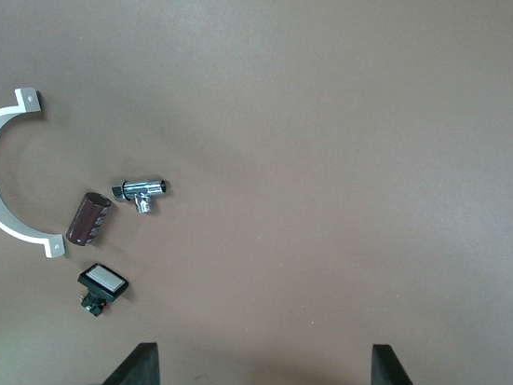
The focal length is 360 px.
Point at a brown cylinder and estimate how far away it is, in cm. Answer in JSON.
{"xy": [93, 209], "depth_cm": 42.2}
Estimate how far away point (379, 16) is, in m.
0.369
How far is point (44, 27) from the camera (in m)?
0.400
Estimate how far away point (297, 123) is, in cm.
40.2
